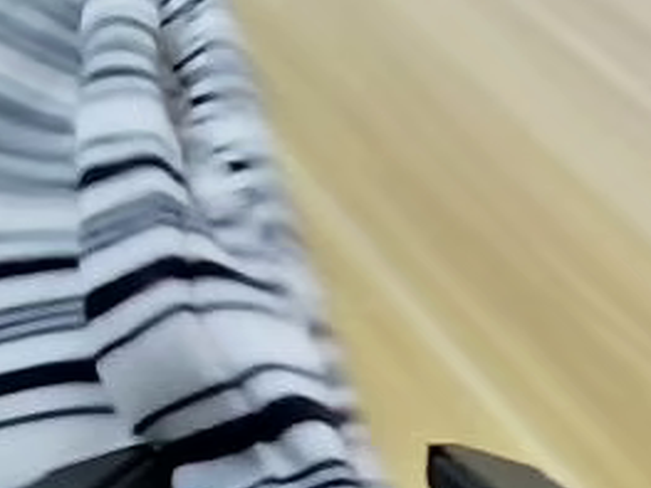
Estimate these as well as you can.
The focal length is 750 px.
depth of the point at column 263, row 382 = 95 millimeters
camera range gap the point at column 305, row 110 over the point at column 154, row 298 = 152 millimeters
distance from the point at column 53, row 318 to the point at column 263, row 382 = 42 millimeters
